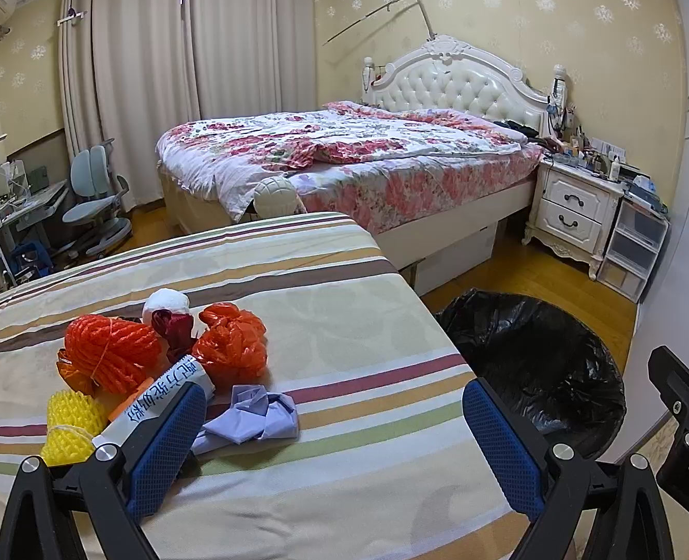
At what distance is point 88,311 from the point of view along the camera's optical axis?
0.282 metres

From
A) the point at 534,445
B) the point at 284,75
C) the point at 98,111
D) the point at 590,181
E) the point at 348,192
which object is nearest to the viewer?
the point at 534,445

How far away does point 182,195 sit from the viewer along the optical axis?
5.036 ft

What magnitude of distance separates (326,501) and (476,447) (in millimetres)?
98

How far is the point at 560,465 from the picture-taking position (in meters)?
0.055

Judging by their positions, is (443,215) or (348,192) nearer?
(348,192)

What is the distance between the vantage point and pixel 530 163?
4.615 feet

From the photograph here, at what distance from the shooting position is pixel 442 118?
174.0cm

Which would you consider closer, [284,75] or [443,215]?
[443,215]

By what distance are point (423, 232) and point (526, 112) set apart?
151.0cm

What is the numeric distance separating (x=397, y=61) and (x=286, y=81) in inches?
43.84

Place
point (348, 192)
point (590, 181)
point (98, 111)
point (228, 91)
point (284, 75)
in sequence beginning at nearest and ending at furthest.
point (348, 192), point (590, 181), point (98, 111), point (228, 91), point (284, 75)

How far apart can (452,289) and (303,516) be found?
1.339 metres

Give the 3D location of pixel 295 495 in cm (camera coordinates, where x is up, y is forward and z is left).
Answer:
(-11.7, 14.3, 2.6)

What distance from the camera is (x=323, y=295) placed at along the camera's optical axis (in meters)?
0.299

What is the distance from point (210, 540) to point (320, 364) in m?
0.146

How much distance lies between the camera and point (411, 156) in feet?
3.038

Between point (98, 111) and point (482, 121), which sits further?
point (98, 111)

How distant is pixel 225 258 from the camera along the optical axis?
0.363m

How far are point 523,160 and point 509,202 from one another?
24.0cm

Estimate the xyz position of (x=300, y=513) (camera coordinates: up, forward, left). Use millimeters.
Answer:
(-124, 134, 22)

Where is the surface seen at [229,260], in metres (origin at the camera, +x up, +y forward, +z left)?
(0.024, 0.360, 0.136)

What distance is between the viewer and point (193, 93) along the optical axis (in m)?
2.183
